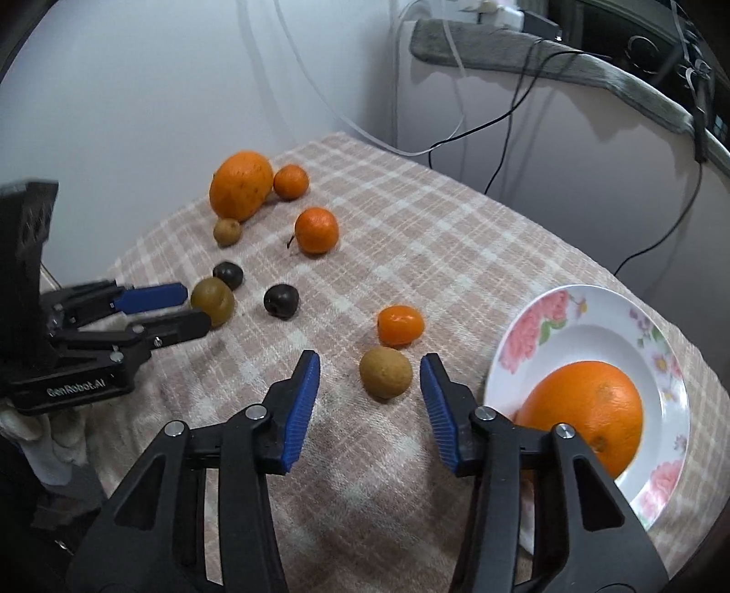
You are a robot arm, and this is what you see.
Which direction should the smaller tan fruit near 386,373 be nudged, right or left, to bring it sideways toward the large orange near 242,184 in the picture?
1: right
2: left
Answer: 2
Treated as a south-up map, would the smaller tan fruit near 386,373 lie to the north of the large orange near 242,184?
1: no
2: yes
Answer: 2
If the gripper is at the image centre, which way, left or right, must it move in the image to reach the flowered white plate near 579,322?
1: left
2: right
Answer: 2
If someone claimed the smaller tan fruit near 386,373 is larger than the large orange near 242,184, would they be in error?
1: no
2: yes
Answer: 2
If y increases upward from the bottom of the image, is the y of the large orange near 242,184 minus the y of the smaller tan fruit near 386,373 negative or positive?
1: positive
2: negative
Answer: 1
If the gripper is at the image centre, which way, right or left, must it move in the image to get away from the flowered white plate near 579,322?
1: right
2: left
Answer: 2
